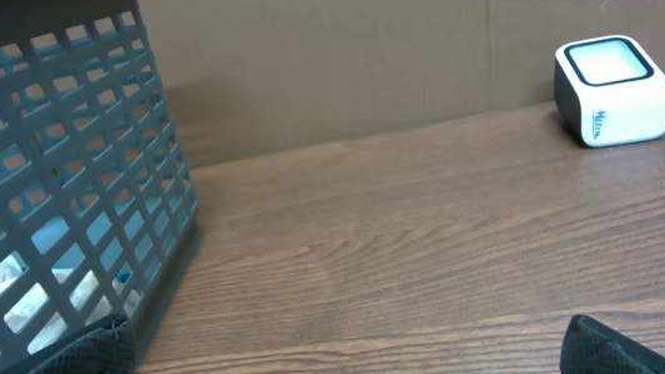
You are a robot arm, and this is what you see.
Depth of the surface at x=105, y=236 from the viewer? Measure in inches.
11.5
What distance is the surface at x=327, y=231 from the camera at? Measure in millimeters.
428
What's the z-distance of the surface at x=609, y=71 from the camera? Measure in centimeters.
44.3
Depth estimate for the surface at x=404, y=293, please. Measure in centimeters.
32.6
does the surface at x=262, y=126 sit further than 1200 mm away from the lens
no
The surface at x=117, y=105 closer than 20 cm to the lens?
no
